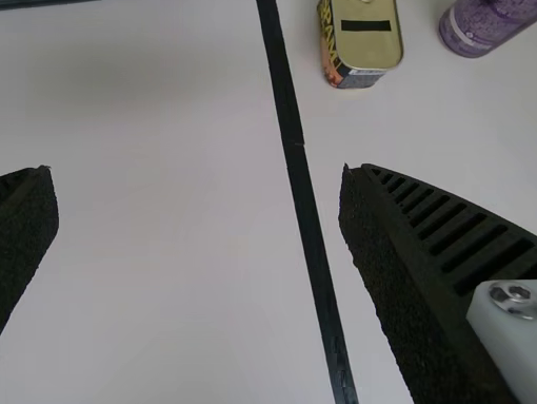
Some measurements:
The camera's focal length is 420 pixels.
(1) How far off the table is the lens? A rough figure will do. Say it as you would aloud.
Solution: fourteen inches
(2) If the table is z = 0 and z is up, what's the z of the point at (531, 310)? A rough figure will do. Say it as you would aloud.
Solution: eleven inches
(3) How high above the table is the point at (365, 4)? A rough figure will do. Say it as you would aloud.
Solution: two inches
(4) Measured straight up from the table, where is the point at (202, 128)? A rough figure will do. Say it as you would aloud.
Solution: zero inches
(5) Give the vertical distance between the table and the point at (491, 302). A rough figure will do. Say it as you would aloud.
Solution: eleven inches
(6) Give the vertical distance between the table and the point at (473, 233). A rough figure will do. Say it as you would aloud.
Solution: eleven inches
